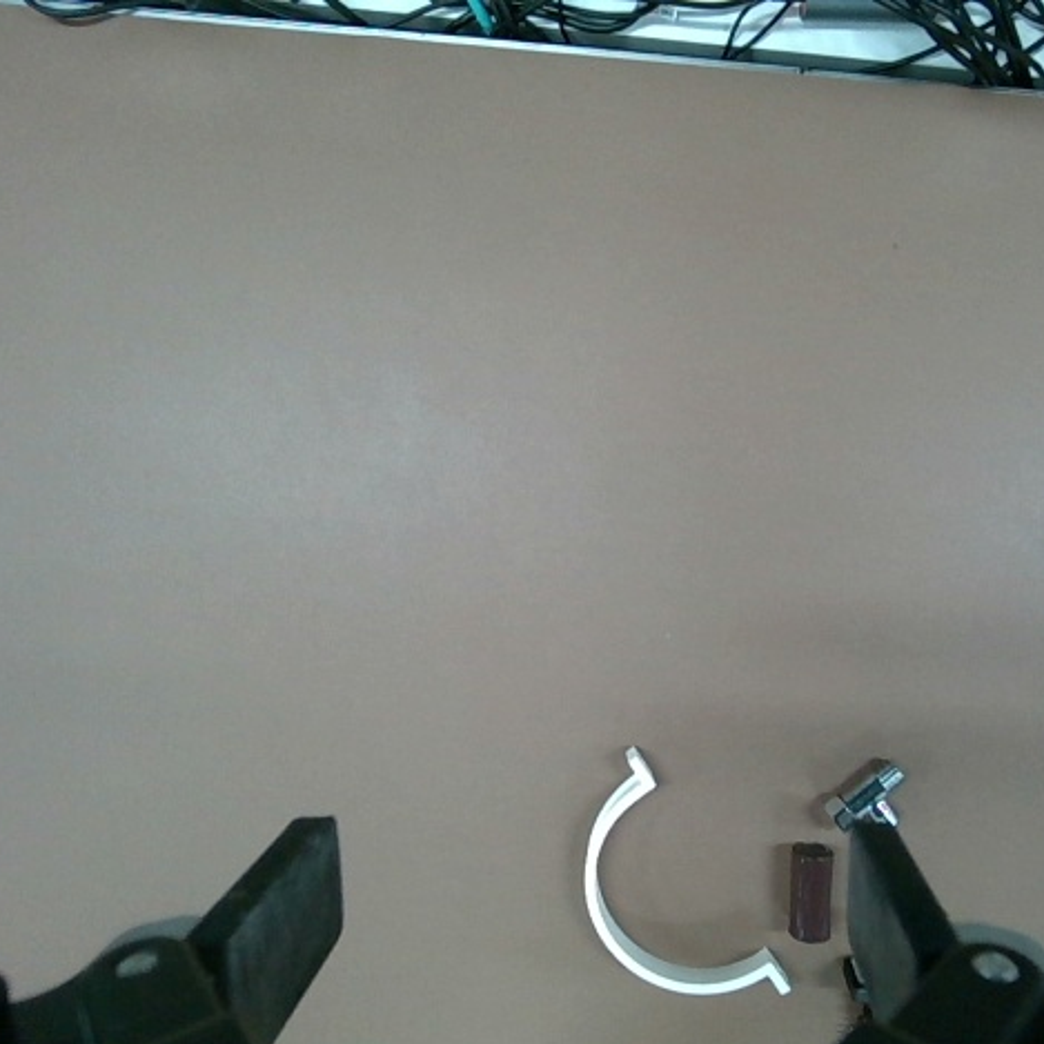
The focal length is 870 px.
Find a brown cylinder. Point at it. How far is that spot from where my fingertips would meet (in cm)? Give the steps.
Where the fingertips would meet: pixel (593, 870), depth ≈ 16.4 cm
Brown cylinder: pixel (811, 858), depth ≈ 59.7 cm
Forward = object depth - fingertip depth = 59.7 - 16.4 = 43.3 cm
Right of the fingertips ≈ 12.4 cm
Down from the fingertips ≈ 15.6 cm
Straight-line distance = sqrt(forward^2 + right^2 + down^2) = sqrt(43.3^2 + 12.4^2 + 15.6^2) = 47.7 cm
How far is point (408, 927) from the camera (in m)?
0.614
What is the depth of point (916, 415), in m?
0.614
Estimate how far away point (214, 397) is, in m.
0.606
